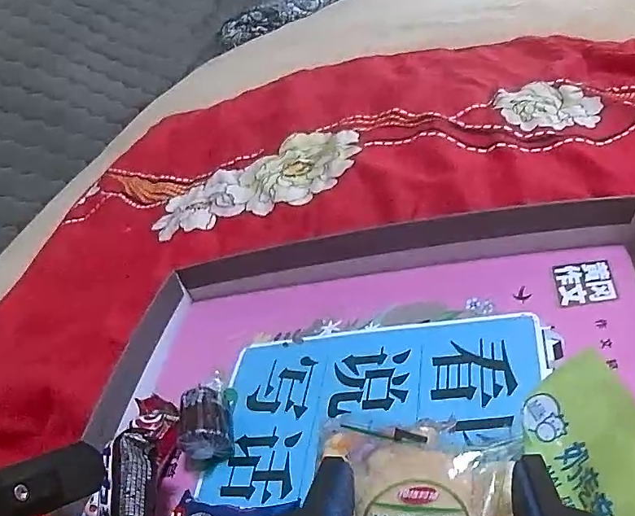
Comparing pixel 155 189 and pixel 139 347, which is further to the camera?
pixel 155 189

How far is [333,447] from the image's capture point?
0.586ft

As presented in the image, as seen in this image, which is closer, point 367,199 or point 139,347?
point 139,347

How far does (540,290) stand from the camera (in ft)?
0.786

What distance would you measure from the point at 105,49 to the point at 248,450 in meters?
0.947

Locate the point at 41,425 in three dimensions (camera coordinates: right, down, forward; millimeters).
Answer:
(-204, 106, 306)

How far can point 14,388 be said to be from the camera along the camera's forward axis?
0.326 m

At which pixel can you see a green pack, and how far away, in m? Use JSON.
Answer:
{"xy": [606, 447], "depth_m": 0.119}

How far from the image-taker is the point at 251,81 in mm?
749

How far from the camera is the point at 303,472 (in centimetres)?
20.8

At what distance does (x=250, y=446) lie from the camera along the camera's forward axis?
232 mm

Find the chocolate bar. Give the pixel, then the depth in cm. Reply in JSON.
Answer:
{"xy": [129, 496], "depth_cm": 18.3}

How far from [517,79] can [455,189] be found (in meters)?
0.198

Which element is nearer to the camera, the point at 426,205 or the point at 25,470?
the point at 25,470

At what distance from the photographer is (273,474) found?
213 millimetres

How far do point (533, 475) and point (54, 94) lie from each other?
37.03 inches

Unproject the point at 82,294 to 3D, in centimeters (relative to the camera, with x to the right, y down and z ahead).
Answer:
(-21.5, 2.4, 41.9)

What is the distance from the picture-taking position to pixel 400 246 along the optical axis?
287mm

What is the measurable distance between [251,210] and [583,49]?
0.380m
